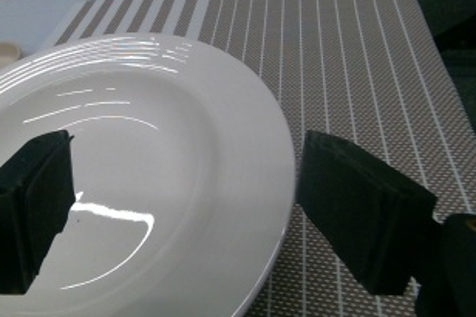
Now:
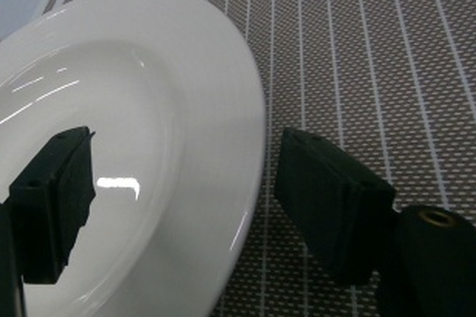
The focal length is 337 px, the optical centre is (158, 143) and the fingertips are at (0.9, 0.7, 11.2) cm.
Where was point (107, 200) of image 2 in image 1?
[111, 231]
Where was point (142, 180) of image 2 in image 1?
[159, 215]
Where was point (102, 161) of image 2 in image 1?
[115, 189]
